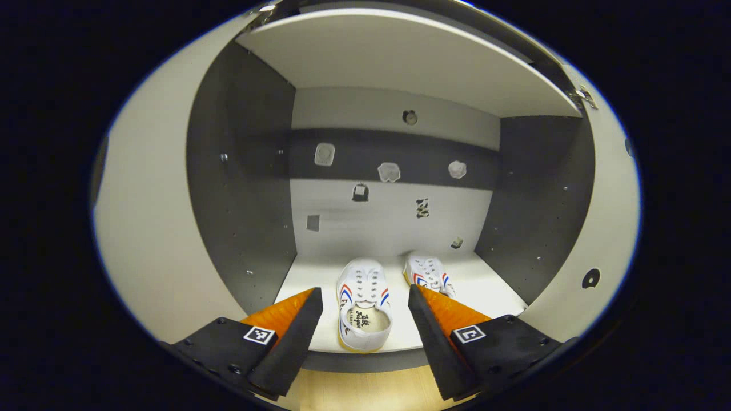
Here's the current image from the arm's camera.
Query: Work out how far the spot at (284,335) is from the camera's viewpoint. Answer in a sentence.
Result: I'd say 2.7 inches.
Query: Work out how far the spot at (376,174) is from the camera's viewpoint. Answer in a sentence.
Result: I'd say 15.1 inches.
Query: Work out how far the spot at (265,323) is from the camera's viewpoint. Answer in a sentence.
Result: I'd say 3.0 inches.
